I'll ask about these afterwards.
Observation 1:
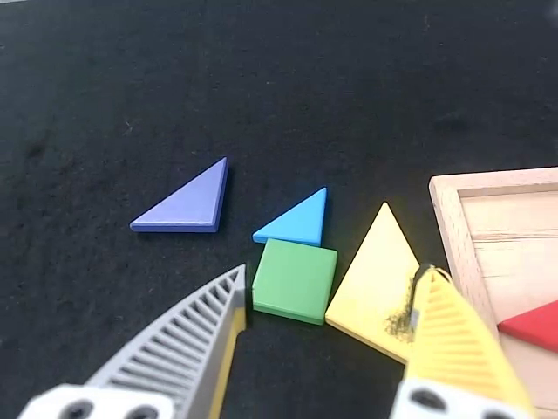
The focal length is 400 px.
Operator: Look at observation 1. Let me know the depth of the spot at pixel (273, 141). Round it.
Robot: 0.24 m or so.
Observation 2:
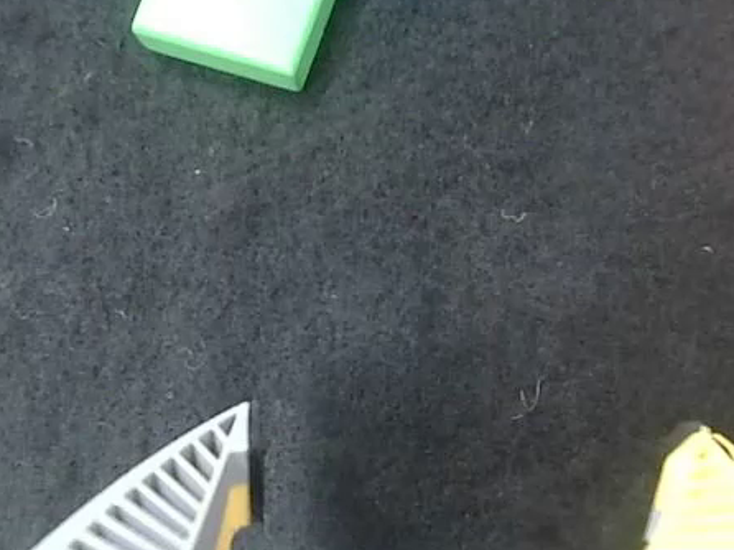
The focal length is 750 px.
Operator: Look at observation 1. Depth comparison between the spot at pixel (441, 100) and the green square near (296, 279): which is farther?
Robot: It would be the spot at pixel (441, 100).
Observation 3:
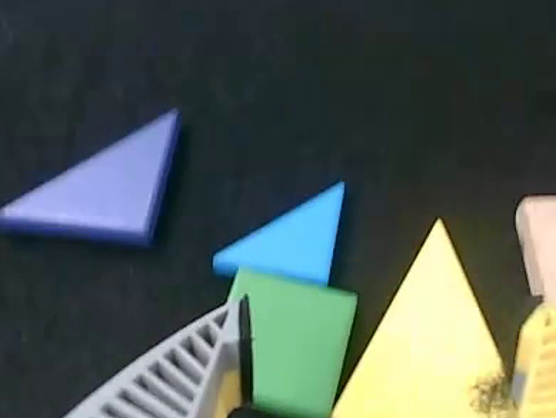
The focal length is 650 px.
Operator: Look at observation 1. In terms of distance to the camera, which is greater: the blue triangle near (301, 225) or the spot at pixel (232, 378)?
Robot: It's the blue triangle near (301, 225).
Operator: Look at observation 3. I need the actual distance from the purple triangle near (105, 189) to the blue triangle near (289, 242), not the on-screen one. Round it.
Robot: Looks like 0.06 m.
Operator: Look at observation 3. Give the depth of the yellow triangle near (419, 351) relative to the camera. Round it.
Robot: The camera is 0.17 m from the yellow triangle near (419, 351).
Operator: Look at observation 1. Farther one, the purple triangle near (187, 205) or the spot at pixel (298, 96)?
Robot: the spot at pixel (298, 96)
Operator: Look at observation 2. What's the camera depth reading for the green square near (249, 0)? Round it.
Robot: 0.14 m from the camera.
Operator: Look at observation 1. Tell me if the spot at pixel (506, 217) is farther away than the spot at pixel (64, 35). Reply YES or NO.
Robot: NO
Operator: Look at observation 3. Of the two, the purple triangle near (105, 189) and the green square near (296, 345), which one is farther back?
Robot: The purple triangle is further.
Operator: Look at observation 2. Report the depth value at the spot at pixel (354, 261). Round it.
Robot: About 0.14 m.
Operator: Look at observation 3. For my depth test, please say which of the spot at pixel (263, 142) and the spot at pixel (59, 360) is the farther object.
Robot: the spot at pixel (263, 142)
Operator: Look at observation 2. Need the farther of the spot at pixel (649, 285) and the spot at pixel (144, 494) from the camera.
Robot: The more distant is the spot at pixel (649, 285).
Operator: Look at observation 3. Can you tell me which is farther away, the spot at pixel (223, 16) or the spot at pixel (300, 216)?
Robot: the spot at pixel (223, 16)
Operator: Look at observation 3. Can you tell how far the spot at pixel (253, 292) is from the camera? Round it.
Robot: Depth: 0.18 m.
